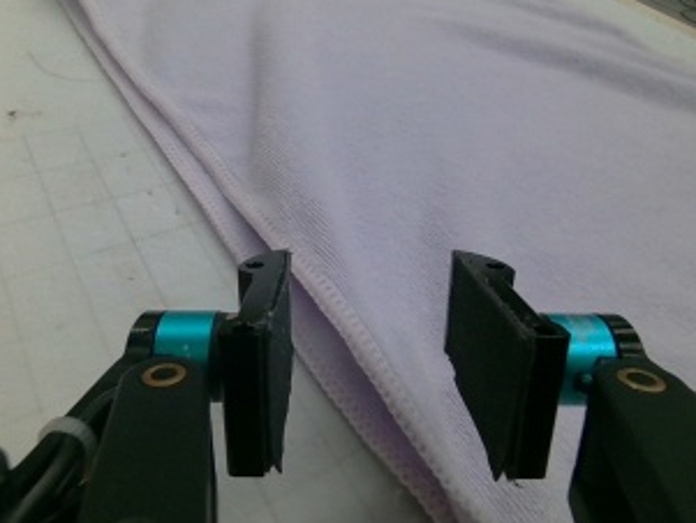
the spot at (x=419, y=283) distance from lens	17.8 cm
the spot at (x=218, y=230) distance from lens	17.6 cm
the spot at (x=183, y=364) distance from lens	7.0 cm
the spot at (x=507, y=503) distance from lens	11.3 cm
